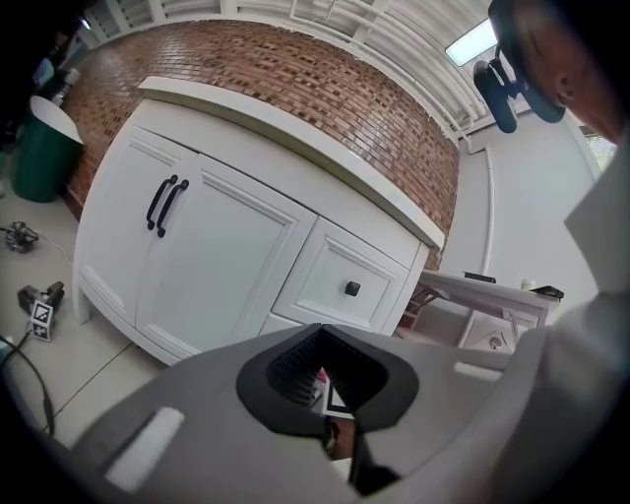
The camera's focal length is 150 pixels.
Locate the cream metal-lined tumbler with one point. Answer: I don't see a cream metal-lined tumbler.
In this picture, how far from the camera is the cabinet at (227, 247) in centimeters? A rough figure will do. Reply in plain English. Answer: Roughly 26 cm from the viewpoint.
